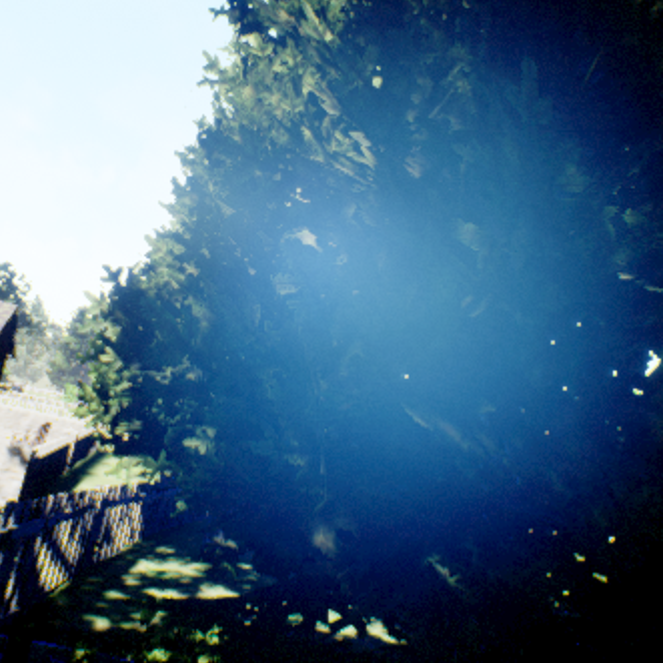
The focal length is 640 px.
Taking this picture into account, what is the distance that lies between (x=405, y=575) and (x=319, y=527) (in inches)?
31.9

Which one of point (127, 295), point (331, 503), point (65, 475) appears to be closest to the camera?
point (331, 503)

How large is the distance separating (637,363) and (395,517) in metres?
1.60

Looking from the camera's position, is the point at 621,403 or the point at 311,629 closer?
the point at 621,403

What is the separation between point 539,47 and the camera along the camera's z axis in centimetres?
429

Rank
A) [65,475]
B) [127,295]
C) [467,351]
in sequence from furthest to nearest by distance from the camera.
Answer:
[65,475] → [127,295] → [467,351]

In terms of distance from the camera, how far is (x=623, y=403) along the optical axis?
11.6 feet

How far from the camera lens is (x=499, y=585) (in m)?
3.61

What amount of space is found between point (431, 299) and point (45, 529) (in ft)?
16.6

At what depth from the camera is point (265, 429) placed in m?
3.61

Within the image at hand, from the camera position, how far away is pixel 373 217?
4600 millimetres

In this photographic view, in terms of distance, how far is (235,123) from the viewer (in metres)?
11.3

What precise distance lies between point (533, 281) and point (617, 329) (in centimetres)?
78

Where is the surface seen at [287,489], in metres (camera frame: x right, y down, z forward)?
(-0.29, 0.91, 4.04)

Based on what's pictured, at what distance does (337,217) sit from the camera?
448 centimetres

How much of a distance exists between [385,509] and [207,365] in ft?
4.34

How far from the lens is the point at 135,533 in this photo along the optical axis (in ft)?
36.1

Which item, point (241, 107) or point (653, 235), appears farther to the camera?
point (241, 107)

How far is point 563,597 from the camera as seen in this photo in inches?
190

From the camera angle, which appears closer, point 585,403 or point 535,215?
point 535,215

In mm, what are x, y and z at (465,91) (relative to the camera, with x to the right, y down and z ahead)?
(830, -1507, 3925)

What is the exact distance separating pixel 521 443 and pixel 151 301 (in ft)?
6.96

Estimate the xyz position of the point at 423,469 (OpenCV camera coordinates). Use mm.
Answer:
(512, 767, 4055)
